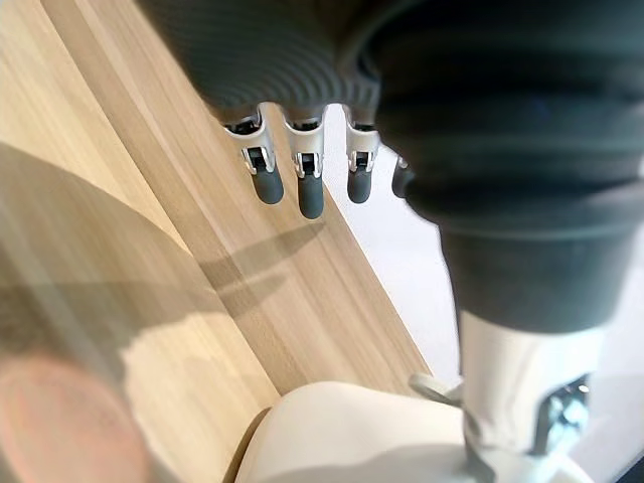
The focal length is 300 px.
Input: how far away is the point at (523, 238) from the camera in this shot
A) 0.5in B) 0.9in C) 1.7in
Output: C)
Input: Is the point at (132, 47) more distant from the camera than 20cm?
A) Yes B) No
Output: B)
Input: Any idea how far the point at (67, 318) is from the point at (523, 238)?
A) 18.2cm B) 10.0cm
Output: B)
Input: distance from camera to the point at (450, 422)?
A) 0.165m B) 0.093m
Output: B)
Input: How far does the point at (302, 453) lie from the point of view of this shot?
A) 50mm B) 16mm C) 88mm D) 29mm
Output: C)
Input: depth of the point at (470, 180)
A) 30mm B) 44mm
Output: B)
